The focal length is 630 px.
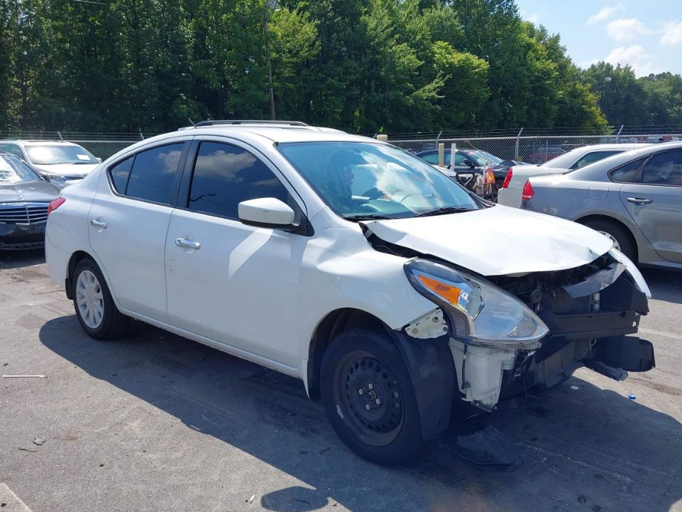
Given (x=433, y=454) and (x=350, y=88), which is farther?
(x=350, y=88)

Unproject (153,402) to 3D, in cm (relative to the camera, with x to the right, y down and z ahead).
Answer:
(-125, 98, 424)

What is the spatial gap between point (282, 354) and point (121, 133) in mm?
38499

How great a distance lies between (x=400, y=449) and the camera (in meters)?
3.19

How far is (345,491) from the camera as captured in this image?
3.12 metres

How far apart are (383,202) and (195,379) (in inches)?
77.4

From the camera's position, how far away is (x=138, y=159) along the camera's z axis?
5049 millimetres

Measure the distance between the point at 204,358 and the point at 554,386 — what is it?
2.79m

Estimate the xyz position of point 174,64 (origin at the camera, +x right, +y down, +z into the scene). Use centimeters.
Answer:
(-1026, -1180, 3871)

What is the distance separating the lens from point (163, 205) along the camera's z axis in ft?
15.1

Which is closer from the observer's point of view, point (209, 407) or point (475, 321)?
point (475, 321)

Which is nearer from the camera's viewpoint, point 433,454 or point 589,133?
point 433,454

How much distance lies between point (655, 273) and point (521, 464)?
6.05m

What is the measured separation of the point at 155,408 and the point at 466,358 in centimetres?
219

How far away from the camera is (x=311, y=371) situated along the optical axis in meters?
3.57

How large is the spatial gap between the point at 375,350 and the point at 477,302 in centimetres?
57

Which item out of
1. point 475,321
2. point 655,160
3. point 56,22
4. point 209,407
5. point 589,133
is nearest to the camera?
point 475,321

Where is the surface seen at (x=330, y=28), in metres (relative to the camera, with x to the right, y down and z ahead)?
(-0.73, -15.69, 43.14)

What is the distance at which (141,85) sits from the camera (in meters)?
38.5

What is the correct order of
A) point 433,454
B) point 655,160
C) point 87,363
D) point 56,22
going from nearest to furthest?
point 433,454 < point 87,363 < point 655,160 < point 56,22

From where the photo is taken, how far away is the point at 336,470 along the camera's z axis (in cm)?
333

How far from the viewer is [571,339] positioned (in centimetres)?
335

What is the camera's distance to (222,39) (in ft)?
126
